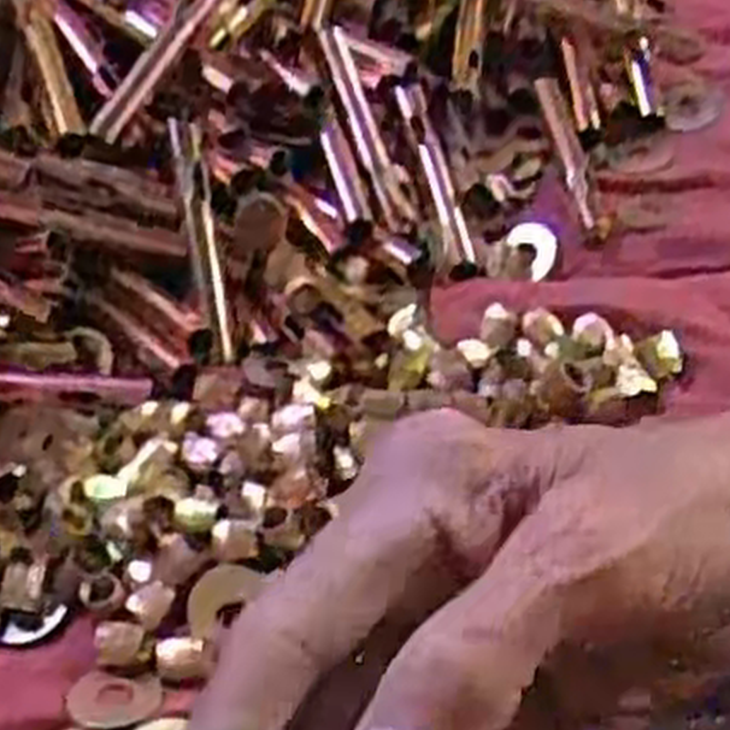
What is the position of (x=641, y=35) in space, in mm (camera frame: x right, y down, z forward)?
(110, -129, 503)

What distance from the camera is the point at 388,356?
408 millimetres

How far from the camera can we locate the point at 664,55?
19.67 inches

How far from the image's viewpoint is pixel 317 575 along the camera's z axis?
24.3 cm

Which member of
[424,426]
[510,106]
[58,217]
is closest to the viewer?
[424,426]

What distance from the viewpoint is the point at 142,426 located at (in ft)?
1.309

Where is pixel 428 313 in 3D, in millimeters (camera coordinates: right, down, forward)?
(22, -17, 426)

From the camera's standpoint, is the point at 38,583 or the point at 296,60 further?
the point at 296,60

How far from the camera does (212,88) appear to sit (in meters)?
0.450

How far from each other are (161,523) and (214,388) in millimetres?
54

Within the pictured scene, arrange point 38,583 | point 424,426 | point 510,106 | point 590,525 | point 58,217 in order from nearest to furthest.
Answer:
point 590,525 < point 424,426 < point 38,583 < point 58,217 < point 510,106

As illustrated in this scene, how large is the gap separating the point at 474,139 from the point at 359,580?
0.902ft

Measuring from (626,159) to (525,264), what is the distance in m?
0.066

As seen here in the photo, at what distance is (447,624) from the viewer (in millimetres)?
224

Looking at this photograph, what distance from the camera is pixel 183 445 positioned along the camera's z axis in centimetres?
39.0

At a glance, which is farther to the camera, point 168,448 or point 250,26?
point 250,26

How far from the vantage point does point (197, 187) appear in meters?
0.425

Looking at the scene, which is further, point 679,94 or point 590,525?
point 679,94

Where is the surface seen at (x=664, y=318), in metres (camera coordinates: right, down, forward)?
(0.097, -0.015, 0.405)

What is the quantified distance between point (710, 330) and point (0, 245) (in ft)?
0.758

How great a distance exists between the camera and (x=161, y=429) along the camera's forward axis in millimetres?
397

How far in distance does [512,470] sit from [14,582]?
179mm

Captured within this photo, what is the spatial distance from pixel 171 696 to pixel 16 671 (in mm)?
48
